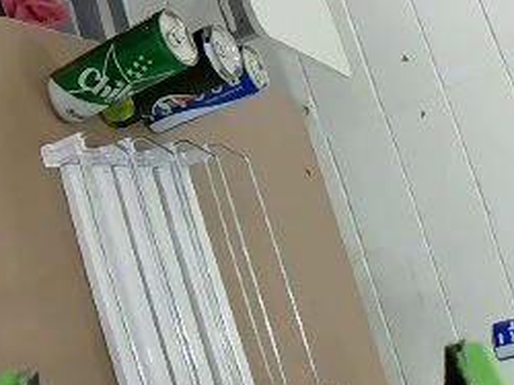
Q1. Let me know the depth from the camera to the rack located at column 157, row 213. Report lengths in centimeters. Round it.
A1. 71 cm.

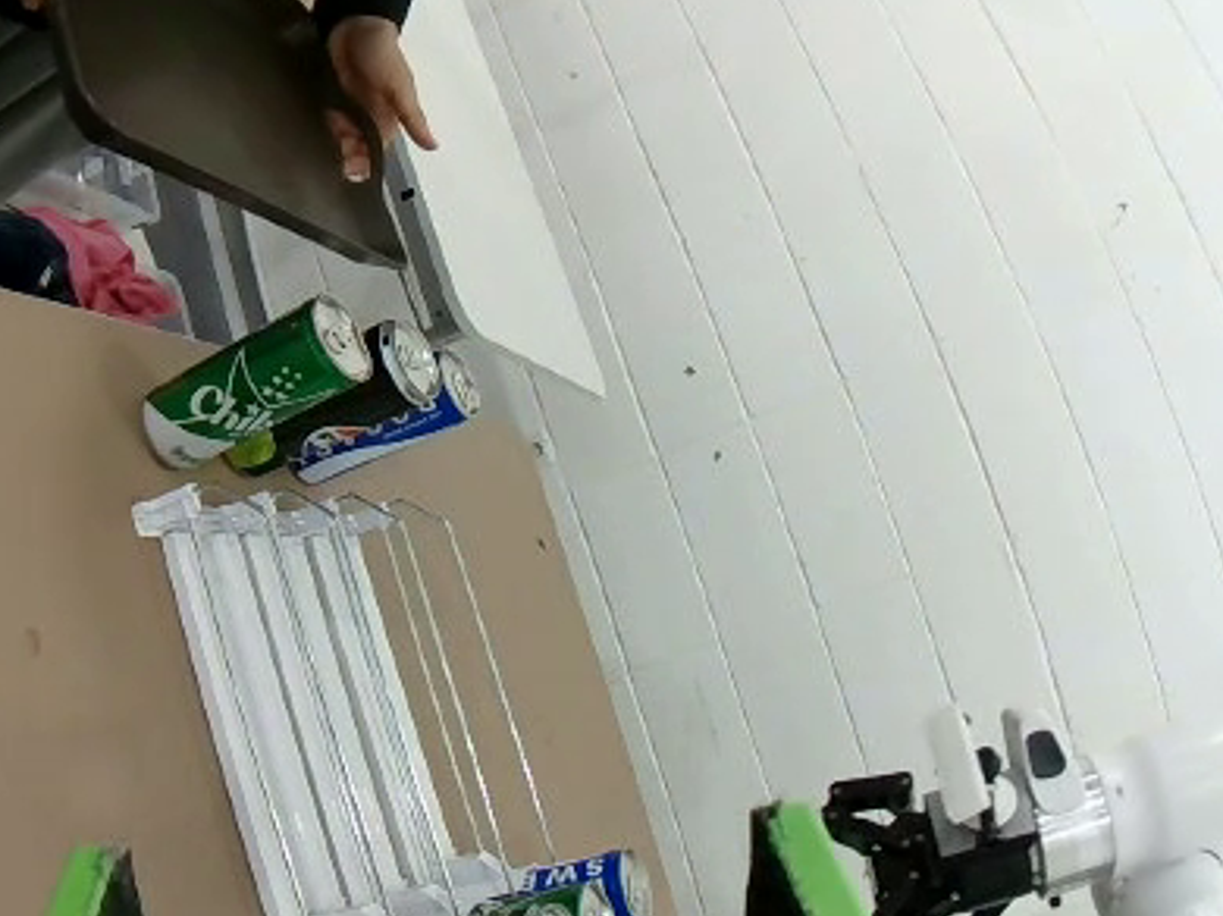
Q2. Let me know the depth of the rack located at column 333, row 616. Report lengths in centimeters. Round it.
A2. 73 cm.

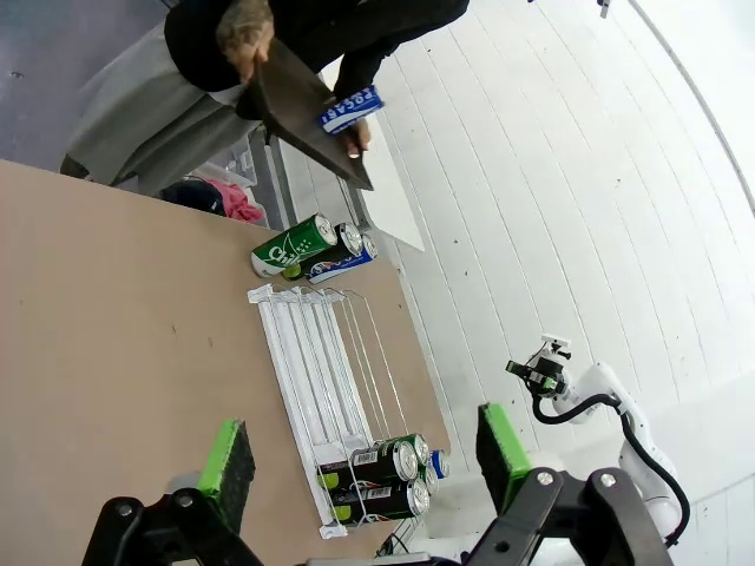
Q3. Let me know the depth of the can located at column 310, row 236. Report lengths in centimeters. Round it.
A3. 58 cm.

